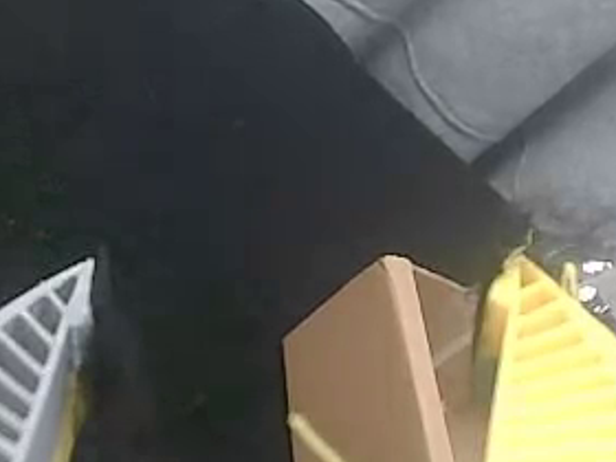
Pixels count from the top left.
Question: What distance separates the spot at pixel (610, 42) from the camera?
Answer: Roughly 0.669 m.

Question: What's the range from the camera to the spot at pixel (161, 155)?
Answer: Roughly 0.342 m.

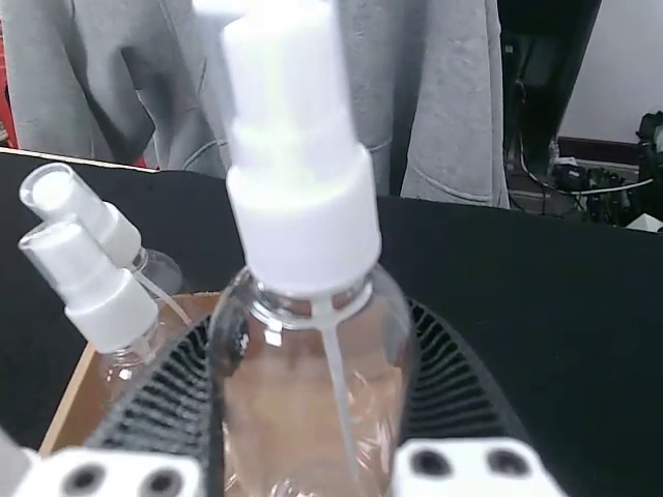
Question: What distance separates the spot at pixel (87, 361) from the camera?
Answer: Roughly 0.216 m.

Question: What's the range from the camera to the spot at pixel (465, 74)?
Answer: Roughly 0.375 m.

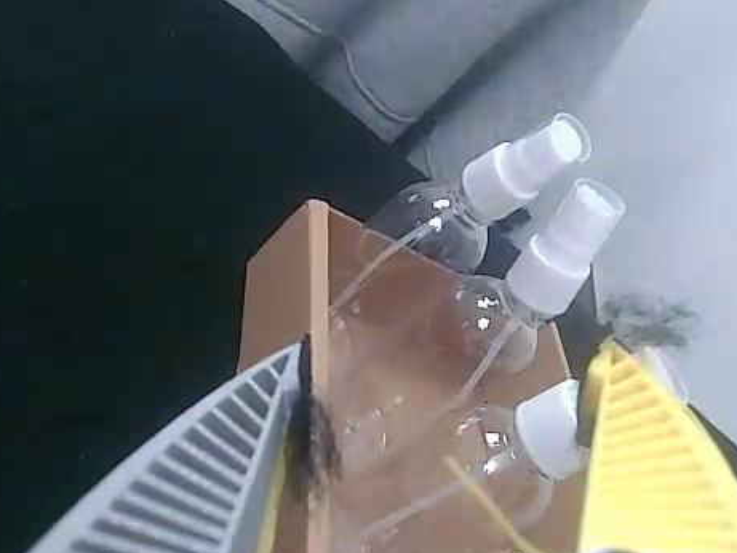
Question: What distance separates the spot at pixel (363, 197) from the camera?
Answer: Roughly 0.448 m.

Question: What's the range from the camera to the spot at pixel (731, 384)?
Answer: Roughly 0.865 m.

